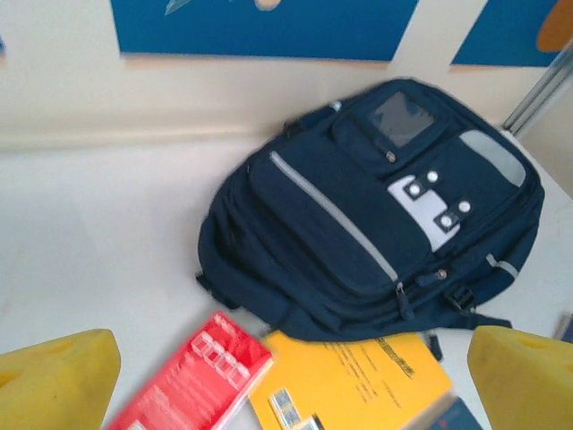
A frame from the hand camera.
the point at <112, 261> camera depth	41.5 centimetres.
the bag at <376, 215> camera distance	44.8 centimetres.
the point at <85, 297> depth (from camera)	38.3 centimetres.
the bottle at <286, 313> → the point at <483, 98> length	Can't see any bottle.
